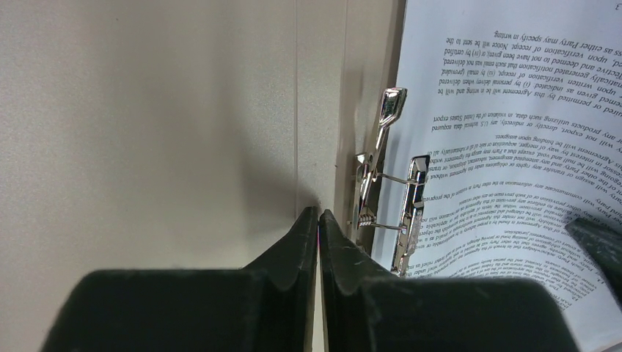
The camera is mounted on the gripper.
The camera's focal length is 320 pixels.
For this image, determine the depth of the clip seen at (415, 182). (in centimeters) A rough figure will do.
16 cm, roughly.

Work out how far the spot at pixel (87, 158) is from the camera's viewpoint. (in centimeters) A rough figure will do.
The camera is 10 cm from the spot at pixel (87, 158).

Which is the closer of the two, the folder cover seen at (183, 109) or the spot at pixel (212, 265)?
It's the folder cover seen at (183, 109).

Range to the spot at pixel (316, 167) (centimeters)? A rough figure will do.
I'd estimate 14 cm.

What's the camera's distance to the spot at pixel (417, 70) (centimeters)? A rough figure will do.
That's 14 cm.

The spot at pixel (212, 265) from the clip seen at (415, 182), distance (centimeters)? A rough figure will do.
It's about 10 cm.

